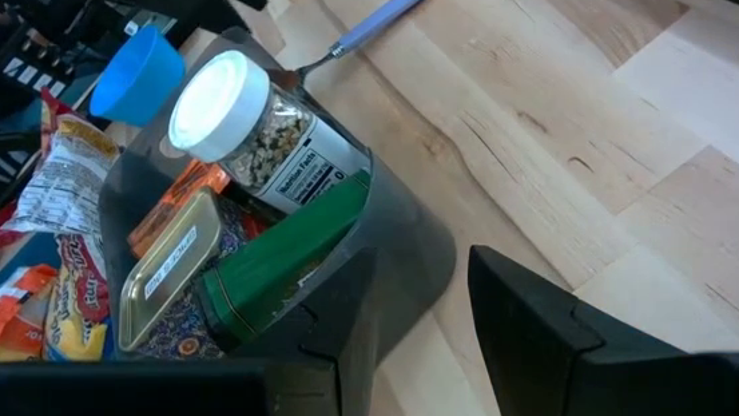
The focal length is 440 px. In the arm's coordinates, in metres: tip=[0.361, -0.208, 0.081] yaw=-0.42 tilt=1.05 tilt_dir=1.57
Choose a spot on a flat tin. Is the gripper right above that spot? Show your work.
Flat tin: pixel (167, 269)
Going straight down, the gripper lands at: (542, 340)
Error right in the image ≈ -0.127 m
Error up in the image ≈ 0.029 m
Image right, in the arm's axes = (cos(yaw), sin(yaw)) = (cos(-0.42), sin(-0.42)) = (0.913, -0.408)
Image up, in the arm's axes = (-sin(yaw), cos(yaw)) = (0.408, 0.913)
Move = error right · image right + error up · image up = -0.127 · (0.913, -0.408) + 0.029 · (0.408, 0.913) = (-0.104, 0.078) m
New position = tip + move = (0.361, -0.208) + (-0.104, 0.078) = (0.257, -0.130) m
Length of the move = √((-0.104)² + 0.078²) = 0.130 m
Lined up (within 0.02 m)? 0.130 ≥ 0.02, so no
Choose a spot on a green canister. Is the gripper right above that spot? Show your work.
Green canister: pixel (279, 256)
Going straight down, the gripper lands at: (542, 340)
Error right in the image ≈ -0.065 m
Error up in the image ≈ 0.023 m
Image right, in the arm's axes = (cos(yaw), sin(yaw)) = (cos(-0.42), sin(-0.42)) = (0.913, -0.408)
Image up, in the arm's axes = (-sin(yaw), cos(yaw)) = (0.408, 0.913)
Move = error right · image right + error up · image up = -0.065 · (0.913, -0.408) + 0.023 · (0.408, 0.913) = (-0.050, 0.048) m
New position = tip + move = (0.361, -0.208) + (-0.050, 0.048) = (0.311, -0.160) m
Length of the move = √((-0.050)² + 0.048²) = 0.069 m
Lined up (within 0.02 m)? 0.069 ≥ 0.02, so no
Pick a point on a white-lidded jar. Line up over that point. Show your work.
White-lidded jar: pixel (238, 118)
Going straight down, the gripper lands at: (542, 340)
Error right in the image ≈ -0.066 m
Error up in the image ≈ 0.068 m
Image right, in the arm's axes = (cos(yaw), sin(yaw)) = (cos(-0.42), sin(-0.42)) = (0.913, -0.408)
Image up, in the arm's axes = (-sin(yaw), cos(yaw)) = (0.408, 0.913)
Move = error right · image right + error up · image up = -0.066 · (0.913, -0.408) + 0.068 · (0.408, 0.913) = (-0.033, 0.089) m
New position = tip + move = (0.361, -0.208) + (-0.033, 0.089) = (0.328, -0.119) m
Length of the move = √((-0.033)² + 0.089²) = 0.095 m
Lined up before moving (within 0.02 m)? 0.095 ≥ 0.02, so no
